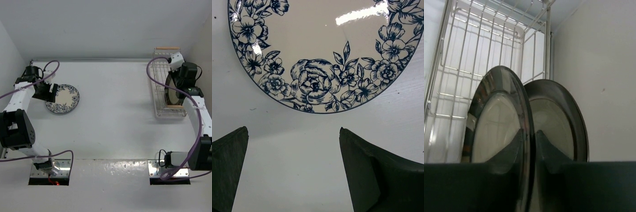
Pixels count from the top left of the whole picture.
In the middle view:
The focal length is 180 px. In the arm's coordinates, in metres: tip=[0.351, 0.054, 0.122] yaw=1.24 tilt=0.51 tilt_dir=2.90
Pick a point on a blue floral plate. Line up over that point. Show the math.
Blue floral plate: pixel (327, 45)
Where the gripper would land: (299, 98)
Error right in the image: about 0.035 m
Error up in the image: about 0.066 m
Image right, in the arm's axes = (cos(yaw), sin(yaw)) = (cos(1.24), sin(1.24)) = (0.325, 0.946)
Image up, in the arm's axes = (-sin(yaw), cos(yaw)) = (-0.946, 0.325)
Move = error right * image right + error up * image up = 0.035 * (0.325, 0.946) + 0.066 * (-0.946, 0.325) = (-0.051, 0.055) m
Target = tip + move = (0.351, 0.054) + (-0.051, 0.055) = (0.300, 0.109) m
Distance to move = sqrt((-0.051)^2 + 0.055^2) = 0.075 m
Lined up before the move (within 0.02 m)? 0.075 >= 0.02, so no
